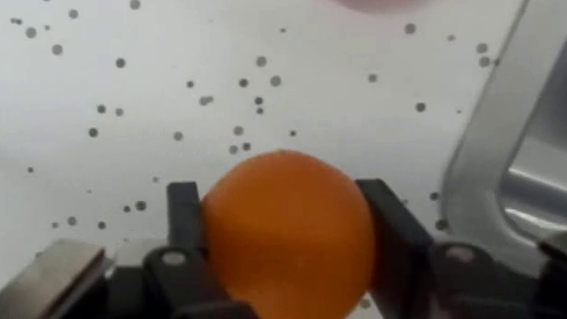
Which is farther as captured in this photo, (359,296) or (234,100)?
(234,100)

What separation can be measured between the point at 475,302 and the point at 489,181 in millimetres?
104

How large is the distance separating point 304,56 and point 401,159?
43mm

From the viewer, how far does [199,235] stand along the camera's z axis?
0.137 m

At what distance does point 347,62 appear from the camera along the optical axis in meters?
0.205

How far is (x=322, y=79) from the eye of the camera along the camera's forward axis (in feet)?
0.676

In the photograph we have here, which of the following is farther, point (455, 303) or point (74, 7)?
point (74, 7)

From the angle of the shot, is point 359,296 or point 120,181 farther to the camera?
point 120,181

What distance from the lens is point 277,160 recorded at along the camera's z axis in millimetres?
161

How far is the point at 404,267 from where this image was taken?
14.1cm

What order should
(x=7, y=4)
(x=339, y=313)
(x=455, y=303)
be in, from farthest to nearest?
(x=7, y=4) > (x=339, y=313) > (x=455, y=303)

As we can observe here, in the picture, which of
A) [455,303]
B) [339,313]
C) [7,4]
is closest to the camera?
[455,303]

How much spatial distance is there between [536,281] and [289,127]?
0.092 m

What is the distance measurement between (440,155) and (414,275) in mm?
79

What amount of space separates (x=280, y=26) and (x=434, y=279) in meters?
0.101

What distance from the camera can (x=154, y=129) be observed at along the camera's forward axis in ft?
0.680

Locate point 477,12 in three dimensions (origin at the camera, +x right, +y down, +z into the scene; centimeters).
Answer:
(5.4, -4.2, 20.4)

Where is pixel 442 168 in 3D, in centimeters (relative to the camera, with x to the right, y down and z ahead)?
(4.7, 0.3, 21.4)

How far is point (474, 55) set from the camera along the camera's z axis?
0.206m

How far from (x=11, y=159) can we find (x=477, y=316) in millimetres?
156

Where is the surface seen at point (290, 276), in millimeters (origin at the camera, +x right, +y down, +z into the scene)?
(1, 25, 144)

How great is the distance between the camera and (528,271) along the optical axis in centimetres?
21.2

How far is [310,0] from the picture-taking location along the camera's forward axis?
7.91 inches
